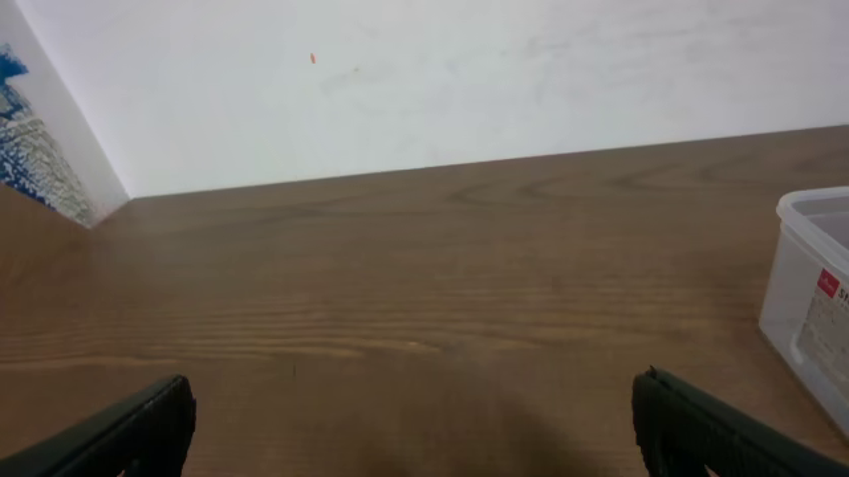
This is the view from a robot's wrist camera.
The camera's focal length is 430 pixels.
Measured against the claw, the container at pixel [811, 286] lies right.
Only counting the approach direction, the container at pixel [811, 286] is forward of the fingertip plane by 0.129 m.
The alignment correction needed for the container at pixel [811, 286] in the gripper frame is 0.212 m right and 0.054 m down.
